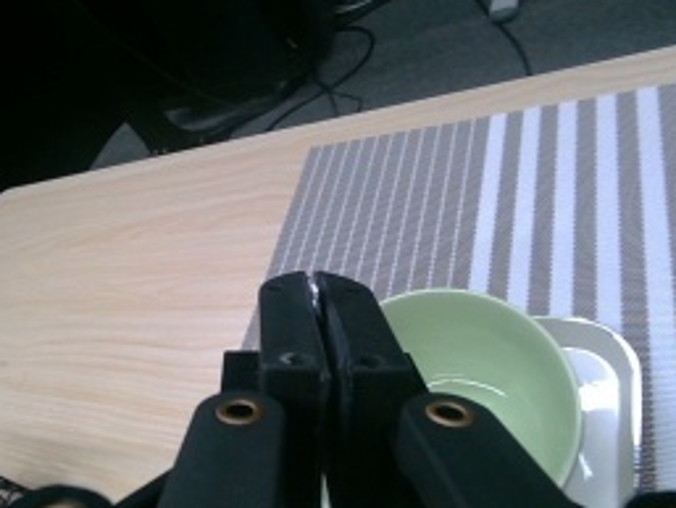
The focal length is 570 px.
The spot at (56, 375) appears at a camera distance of 46 cm.
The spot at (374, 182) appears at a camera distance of 46 cm.
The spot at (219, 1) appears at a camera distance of 155 cm.
